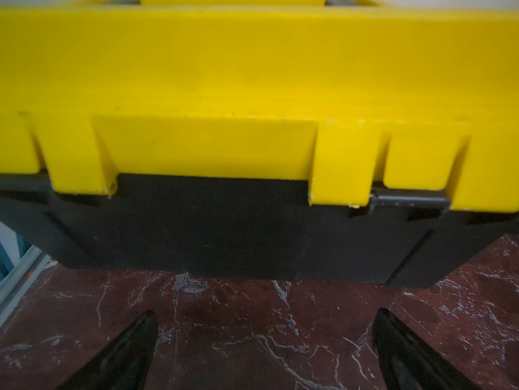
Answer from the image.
### Side offset from my fingertips to the yellow-and-black toolbox at x=257, y=84 in millimetres?
3 mm to the left.

### how much further forward from the jaw tips to the yellow-and-black toolbox at x=257, y=84
In millimetres, please.
20 mm.

### How far vertically does the yellow-and-black toolbox at x=257, y=84 sit from the gripper's forward line, in the gripper's own frame in millimetres?
86 mm up.

